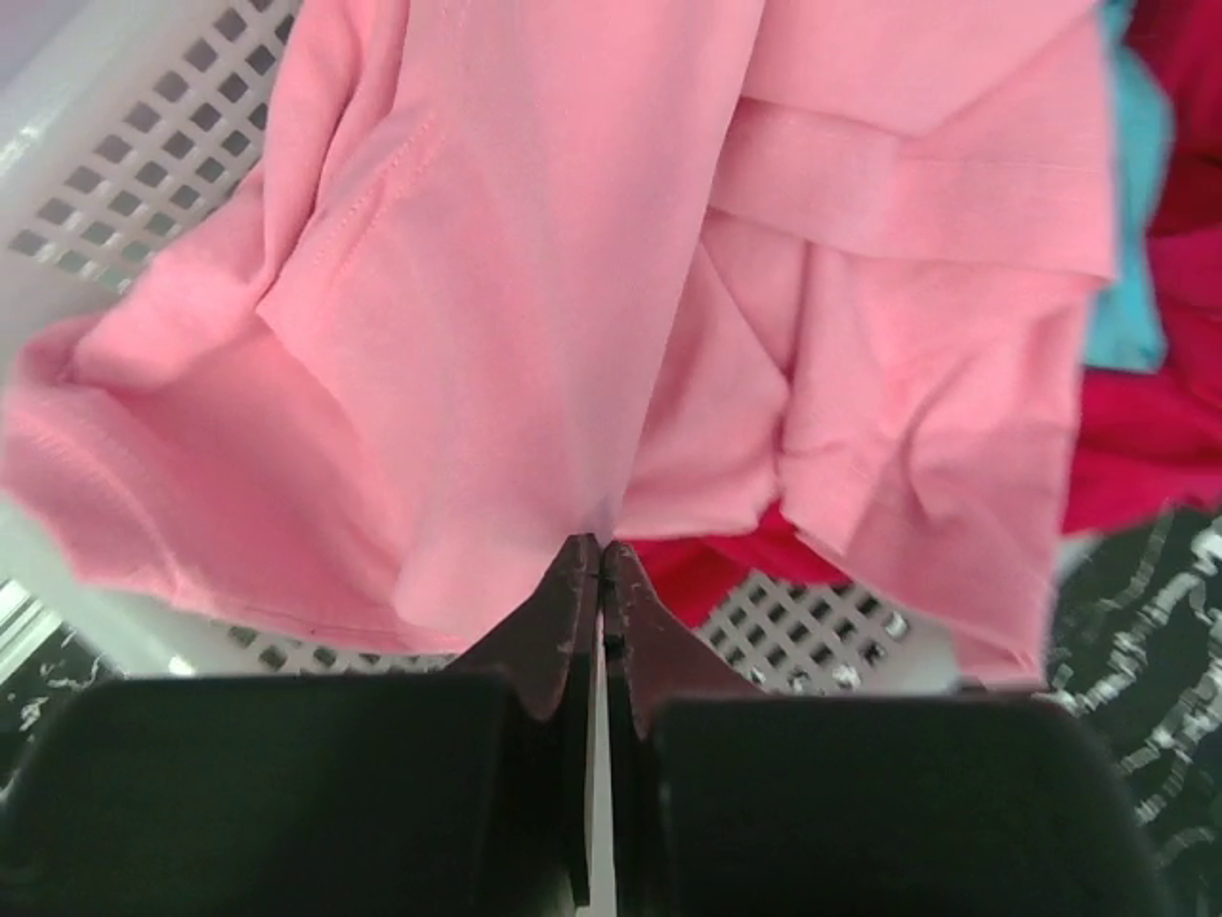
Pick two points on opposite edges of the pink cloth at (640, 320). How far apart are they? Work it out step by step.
Actual span ~ 24.5 cm
Opposite edges: (129, 297), (1080, 340)
Span in pixels = sqrt((1080 - 129)**2 + (340 - 297)**2) = 952 px
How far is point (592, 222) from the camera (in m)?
0.151
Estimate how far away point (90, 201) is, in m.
0.183
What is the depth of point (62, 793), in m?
0.031
